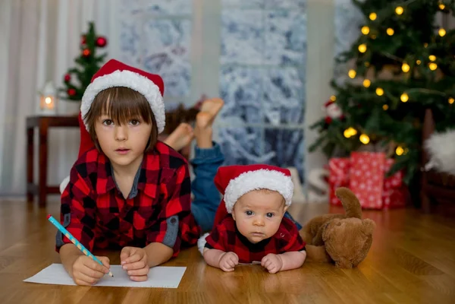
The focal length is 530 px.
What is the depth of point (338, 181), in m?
3.41
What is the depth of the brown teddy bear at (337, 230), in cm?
150.2
